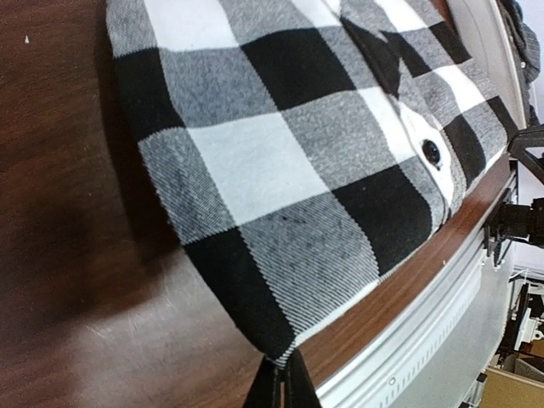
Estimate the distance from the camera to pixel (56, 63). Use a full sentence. Pixel (56, 63) lies at roughly 9.6 cm from the camera.
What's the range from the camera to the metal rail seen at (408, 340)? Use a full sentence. Measured from the camera, the metal rail seen at (408, 340) is 27.9 cm away.
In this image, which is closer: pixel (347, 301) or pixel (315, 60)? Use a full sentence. Pixel (347, 301) and pixel (315, 60) differ in depth, and the closer of them is pixel (347, 301).
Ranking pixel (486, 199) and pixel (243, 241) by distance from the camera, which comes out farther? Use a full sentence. Between pixel (486, 199) and pixel (243, 241), the greater distance from the camera belongs to pixel (486, 199).
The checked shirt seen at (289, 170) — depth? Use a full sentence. In camera coordinates, the checked shirt seen at (289, 170) has a depth of 10.6 cm.
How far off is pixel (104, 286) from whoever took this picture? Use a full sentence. As far as I can tell, pixel (104, 286) is 12.0 cm from the camera.
